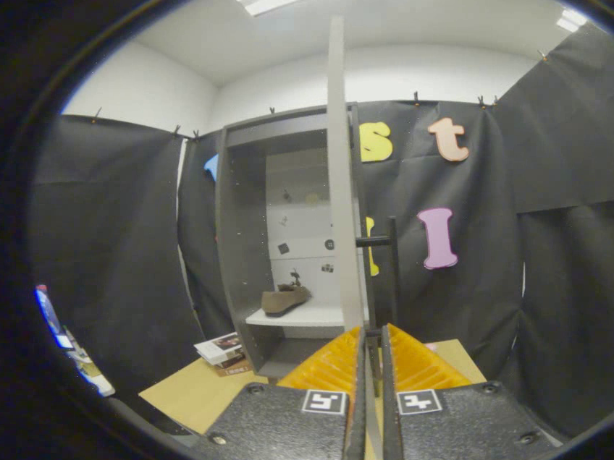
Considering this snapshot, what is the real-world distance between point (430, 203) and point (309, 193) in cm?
24.3

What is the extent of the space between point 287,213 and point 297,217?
14 millimetres

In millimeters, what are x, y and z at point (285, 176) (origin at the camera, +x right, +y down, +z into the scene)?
(-28, -74, 284)

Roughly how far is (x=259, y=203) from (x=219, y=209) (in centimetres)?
7.0

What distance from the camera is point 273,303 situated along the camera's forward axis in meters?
0.218

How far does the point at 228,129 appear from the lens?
22.3 cm

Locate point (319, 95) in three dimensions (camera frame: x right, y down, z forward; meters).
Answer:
(0.006, -0.415, 0.548)

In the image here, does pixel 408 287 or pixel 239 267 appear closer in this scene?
pixel 239 267

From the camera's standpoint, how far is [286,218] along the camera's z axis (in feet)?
0.927

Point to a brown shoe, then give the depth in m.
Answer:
(284, 299), 0.228 m

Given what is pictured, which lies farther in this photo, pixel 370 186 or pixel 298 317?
pixel 370 186

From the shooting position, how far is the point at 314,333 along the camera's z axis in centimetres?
27.6

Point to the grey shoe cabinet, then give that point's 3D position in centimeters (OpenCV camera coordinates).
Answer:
(241,247), at (-6.8, 1.9, 23.6)

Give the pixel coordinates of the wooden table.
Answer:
(190, 395)

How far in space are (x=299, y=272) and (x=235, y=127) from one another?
0.198 m

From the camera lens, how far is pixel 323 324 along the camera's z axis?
0.667 ft

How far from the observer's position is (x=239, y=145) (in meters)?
0.224

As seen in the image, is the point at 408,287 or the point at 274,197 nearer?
the point at 274,197

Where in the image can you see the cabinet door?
[338,189]

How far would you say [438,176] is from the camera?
15.05 inches

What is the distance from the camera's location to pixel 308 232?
10.86 inches
